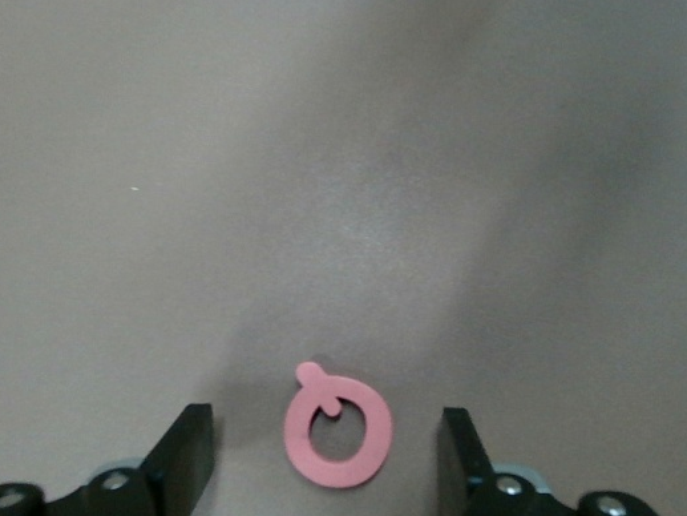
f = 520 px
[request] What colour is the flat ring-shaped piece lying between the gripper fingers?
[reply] The ring-shaped piece is pink.
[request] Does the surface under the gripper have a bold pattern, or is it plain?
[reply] The surface is plain, with only soft shadows and a faint sheen across it.
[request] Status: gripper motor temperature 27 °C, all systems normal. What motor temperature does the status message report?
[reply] The status message reports a gripper motor temperature of 27 °C.
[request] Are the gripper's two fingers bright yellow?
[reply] No, the gripper's two fingers are black.
[request] The pink letter located at (338, 426) — depth?
[reply] around 0.162 m
